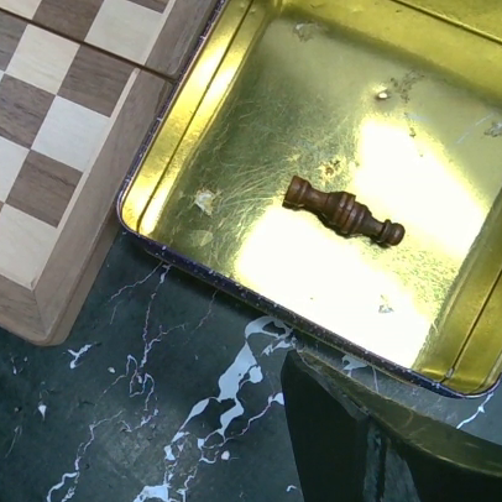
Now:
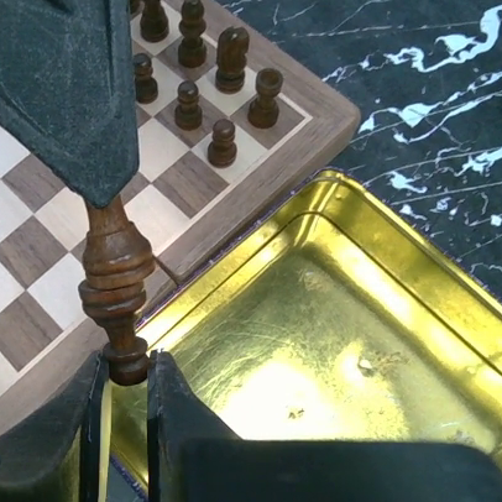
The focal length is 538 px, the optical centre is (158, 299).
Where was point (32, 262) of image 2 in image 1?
[25, 120]
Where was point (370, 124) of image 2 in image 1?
out of view
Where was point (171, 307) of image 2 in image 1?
[179, 101]
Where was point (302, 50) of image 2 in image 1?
out of view
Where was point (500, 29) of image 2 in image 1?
out of view
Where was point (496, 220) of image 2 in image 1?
out of view
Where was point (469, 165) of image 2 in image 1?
out of view
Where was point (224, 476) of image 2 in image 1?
on the gripper
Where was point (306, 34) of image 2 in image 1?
out of view
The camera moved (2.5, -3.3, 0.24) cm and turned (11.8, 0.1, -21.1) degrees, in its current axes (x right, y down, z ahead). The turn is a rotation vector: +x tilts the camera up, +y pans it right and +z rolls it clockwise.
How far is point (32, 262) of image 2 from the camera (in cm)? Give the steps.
In image 1: (25, 120)
Lens distortion: small
Corrected for the turn = (25, 120) rotated by (-11.8, -0.1, 21.1) degrees = (81, 201)
Shift in y = 201 − 262 = -61 px
Pixels from centre = 201 − 299 = -98 px
Depth = (focal length × move down − pixels from centre × move ahead) ÷ shift = (538 × (-3.3) − (-98) × 0.24) ÷ (-61) = (-1775.4 − (-23.52)) ÷ (-61) = -1751.88 ÷ (-61) = 28.7 cm
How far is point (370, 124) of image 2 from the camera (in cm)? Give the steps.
In image 1: out of view, so can't triangulate
Depth by eye ≈ 32.3 cm
